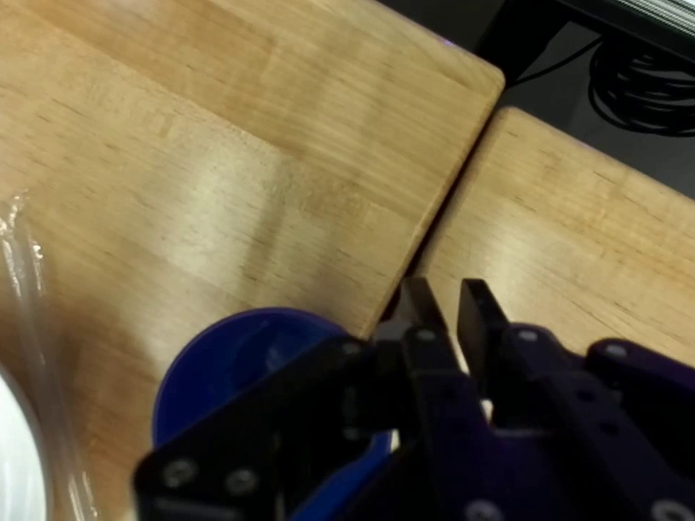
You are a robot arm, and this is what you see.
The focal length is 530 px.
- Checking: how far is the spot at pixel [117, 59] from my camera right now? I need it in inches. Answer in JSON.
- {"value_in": 11.1}
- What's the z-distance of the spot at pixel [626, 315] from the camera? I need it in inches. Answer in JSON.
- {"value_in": 11.1}
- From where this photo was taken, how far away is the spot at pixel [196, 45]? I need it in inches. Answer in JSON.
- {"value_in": 11.1}
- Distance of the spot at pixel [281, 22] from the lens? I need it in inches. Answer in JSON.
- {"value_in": 11.2}
